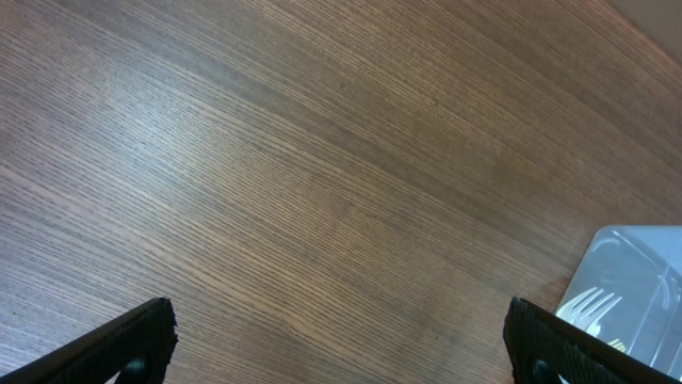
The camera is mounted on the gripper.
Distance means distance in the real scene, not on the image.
Straight-line distance, the point at <364, 248> to the point at <69, 186>: 0.194 m.
The point at <135, 128> and the point at <249, 305> are 0.137 m apart.
In this photo, of the point at <364, 248> and the point at <539, 121>, the one closer to the camera is the point at <364, 248>.
Seen from the camera, the point at <128, 98> lies at a depth of 0.221 m.
Along the camera's viewing axis, the point at <280, 67> is 0.243 m out.
Along the camera's viewing axis, the point at <249, 305> is 0.232 m out.
